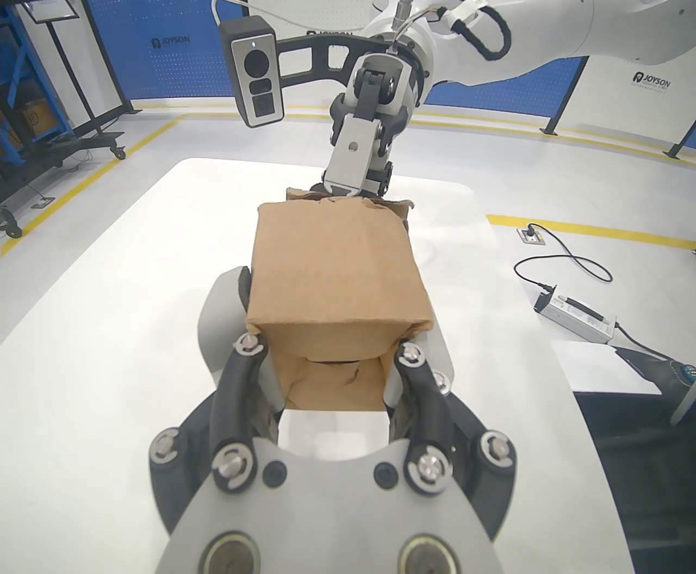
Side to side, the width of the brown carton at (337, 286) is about 67 mm.
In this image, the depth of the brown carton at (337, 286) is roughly 98 mm.
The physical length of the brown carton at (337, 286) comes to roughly 103 mm.
